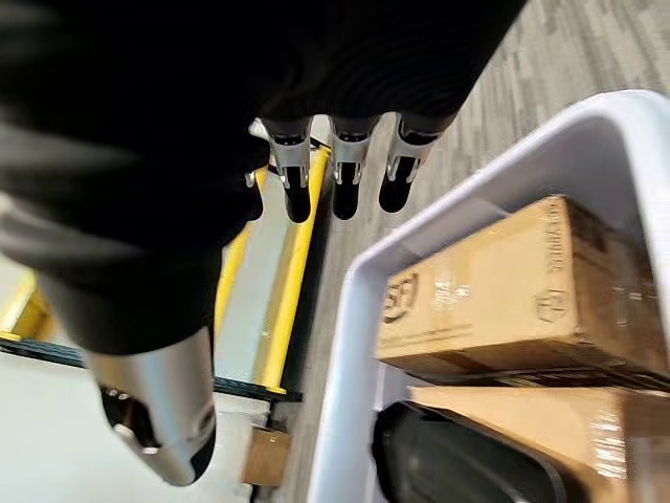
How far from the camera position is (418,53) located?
0.225 ft

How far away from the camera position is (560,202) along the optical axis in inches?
10.00

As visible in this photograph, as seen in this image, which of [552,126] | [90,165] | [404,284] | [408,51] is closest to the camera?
[90,165]

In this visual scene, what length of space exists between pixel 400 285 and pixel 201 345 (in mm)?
353

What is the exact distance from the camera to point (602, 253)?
24.5 cm

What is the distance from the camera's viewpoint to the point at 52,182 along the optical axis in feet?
0.15

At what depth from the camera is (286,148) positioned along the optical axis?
0.14m

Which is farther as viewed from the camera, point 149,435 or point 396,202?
point 396,202

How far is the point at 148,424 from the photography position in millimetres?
72

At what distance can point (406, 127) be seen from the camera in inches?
4.73

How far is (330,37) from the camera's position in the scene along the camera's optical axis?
0.06 metres

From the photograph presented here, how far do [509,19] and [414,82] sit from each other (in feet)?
0.07

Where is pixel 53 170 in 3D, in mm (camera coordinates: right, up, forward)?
(-36, 13, 45)

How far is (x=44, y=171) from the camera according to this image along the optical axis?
45 mm

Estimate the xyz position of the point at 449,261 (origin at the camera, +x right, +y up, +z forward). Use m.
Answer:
(0.135, 0.006, 0.343)

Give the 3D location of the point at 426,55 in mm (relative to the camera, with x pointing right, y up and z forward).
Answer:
(22, 44, 69)

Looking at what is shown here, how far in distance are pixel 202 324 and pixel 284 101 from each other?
0.05 m

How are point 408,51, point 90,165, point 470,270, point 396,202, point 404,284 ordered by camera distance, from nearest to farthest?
1. point 90,165
2. point 408,51
3. point 396,202
4. point 470,270
5. point 404,284

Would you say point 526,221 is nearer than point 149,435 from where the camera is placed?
No

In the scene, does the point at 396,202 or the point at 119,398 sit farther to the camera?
the point at 396,202
